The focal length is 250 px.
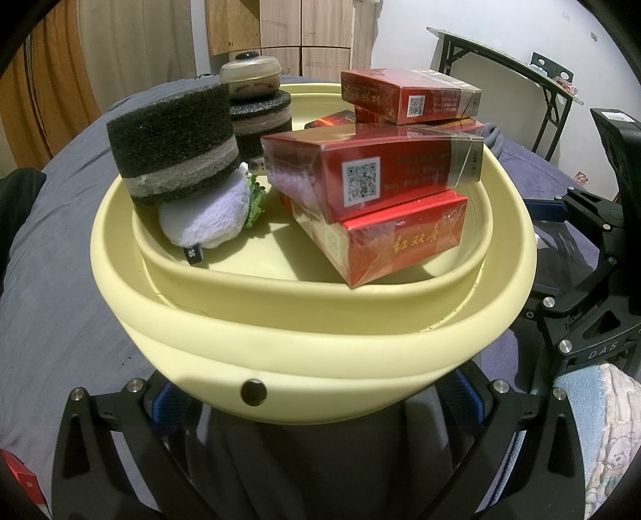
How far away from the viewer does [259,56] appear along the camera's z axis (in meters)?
0.122

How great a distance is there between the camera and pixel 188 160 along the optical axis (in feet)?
0.318

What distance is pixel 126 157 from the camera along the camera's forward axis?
83 millimetres

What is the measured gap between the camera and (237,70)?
0.118 meters

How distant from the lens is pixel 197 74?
4.344 ft

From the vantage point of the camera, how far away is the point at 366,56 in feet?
4.499

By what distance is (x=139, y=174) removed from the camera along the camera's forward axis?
91 mm

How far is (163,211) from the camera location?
0.113 meters

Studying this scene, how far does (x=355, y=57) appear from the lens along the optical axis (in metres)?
1.242
